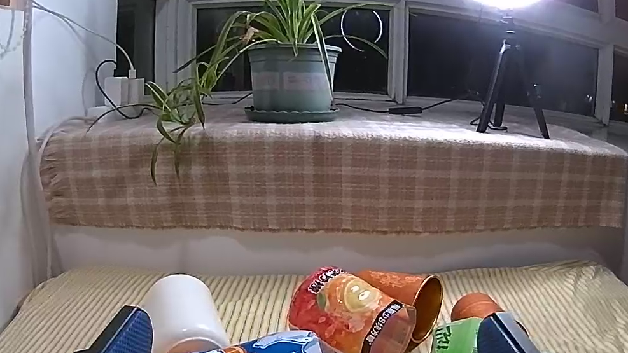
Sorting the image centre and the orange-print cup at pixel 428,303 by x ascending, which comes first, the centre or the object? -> the centre
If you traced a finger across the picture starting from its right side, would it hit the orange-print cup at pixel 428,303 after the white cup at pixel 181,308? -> no
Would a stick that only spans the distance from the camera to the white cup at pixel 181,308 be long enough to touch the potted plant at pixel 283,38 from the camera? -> no
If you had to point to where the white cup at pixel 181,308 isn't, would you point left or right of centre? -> right
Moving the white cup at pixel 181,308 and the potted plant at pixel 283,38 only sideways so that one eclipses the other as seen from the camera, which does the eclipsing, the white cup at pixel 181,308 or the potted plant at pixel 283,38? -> the white cup
